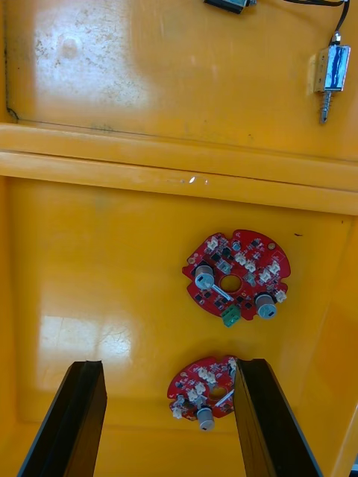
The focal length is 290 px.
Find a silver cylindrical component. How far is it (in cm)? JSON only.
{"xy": [205, 418], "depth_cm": 29.6}
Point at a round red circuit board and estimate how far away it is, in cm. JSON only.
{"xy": [221, 256], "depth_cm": 25.4}
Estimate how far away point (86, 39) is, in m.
0.216
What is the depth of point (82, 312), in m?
0.279
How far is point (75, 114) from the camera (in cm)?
23.0
